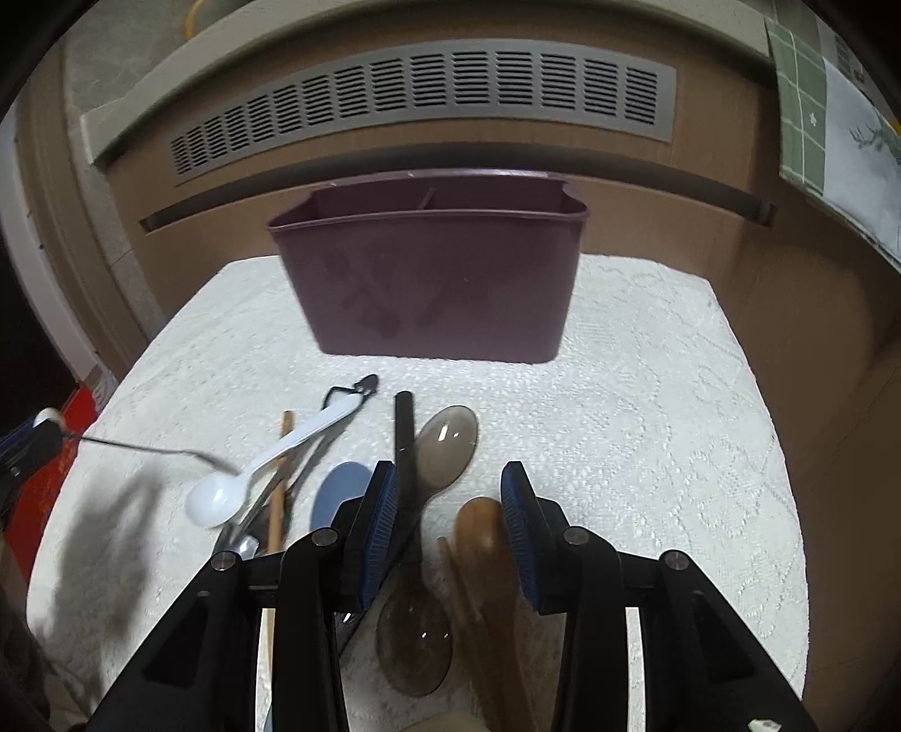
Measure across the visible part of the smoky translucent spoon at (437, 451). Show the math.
Physical span ≈ 3.3 cm
Opposite edges: (417, 431), (461, 475)
Span in the image = √((461 − 417)² + (475 − 431)²) = 62 px
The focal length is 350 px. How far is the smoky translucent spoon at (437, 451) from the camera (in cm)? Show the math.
Depth = focal length × physical span / span in the image = 350 × 3.3 / 62 = 18.6 cm
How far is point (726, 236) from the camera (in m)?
0.253
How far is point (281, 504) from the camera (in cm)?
16.3
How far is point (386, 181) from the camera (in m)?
0.214
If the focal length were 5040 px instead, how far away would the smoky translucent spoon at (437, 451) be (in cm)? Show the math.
Depth = focal length × physical span / span in the image = 5040 × 3.3 / 62 = 268.3 cm
